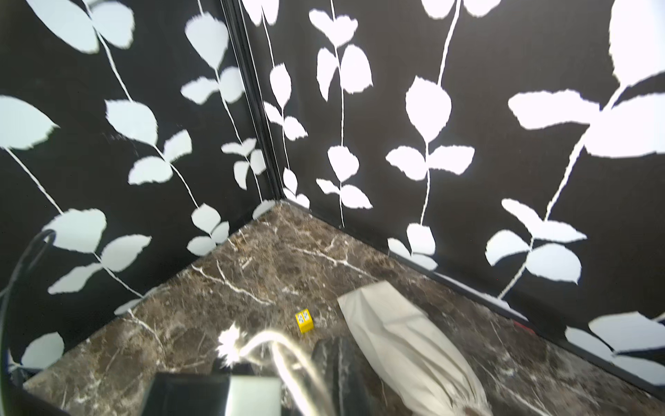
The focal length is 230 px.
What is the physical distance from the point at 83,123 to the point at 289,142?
44.9 cm

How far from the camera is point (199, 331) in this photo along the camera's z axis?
1.715 feet

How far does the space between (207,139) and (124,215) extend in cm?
26.5

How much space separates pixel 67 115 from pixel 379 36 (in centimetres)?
59.5

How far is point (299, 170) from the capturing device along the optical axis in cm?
75.9

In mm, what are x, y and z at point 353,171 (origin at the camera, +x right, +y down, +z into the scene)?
(63, -104, 616)

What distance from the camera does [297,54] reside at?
0.54 metres

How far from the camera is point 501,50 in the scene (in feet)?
1.05

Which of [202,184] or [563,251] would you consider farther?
[202,184]

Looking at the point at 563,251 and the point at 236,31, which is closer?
the point at 563,251

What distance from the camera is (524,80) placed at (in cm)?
32.2

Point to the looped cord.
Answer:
(280, 349)

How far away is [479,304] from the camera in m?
0.52

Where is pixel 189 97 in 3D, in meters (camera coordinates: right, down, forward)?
(-0.349, -0.270, 0.579)

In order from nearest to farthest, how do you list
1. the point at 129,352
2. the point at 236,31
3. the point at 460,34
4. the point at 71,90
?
the point at 460,34 < the point at 71,90 < the point at 129,352 < the point at 236,31

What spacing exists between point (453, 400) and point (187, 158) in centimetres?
72.2

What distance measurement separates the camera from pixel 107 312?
23.32 inches

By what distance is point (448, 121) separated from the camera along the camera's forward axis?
16.11 inches
